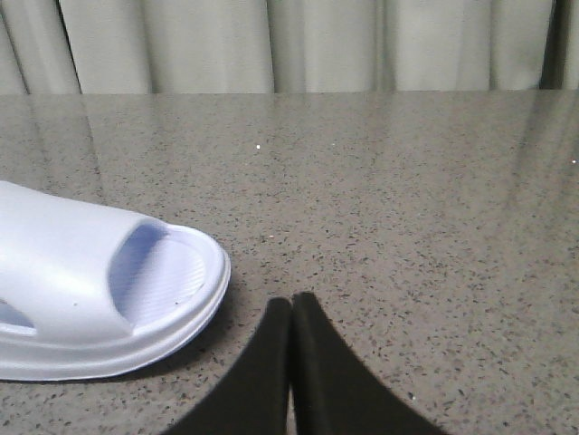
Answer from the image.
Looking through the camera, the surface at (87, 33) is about 57.1 cm away.
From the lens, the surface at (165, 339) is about 18.4 cm away.
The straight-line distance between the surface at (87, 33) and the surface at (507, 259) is 55.8 cm.
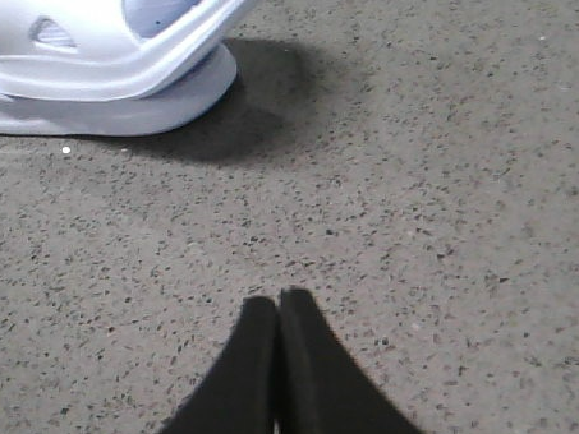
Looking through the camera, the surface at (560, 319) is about 20.8 cm away.
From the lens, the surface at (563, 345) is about 20.3 cm away.
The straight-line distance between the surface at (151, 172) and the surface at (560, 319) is 19.2 cm.
